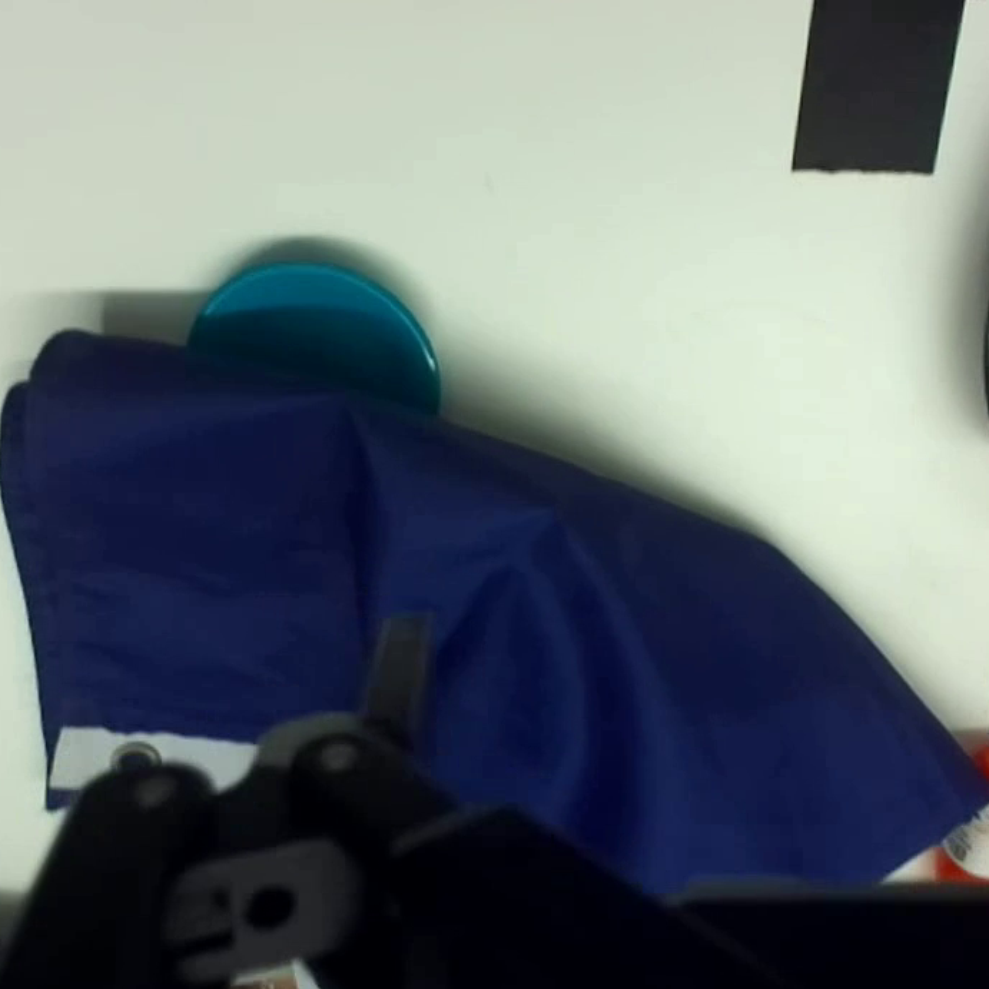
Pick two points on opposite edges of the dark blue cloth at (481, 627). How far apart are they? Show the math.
Actual span ≈ 38.1 cm
Edge pixels: (17, 564), (910, 686)
Span in pixels = √((910 - 17)² + (686 - 564)²) = 901 px
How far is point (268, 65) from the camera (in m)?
0.372
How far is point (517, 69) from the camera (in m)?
0.368
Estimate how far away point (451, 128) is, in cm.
37.7
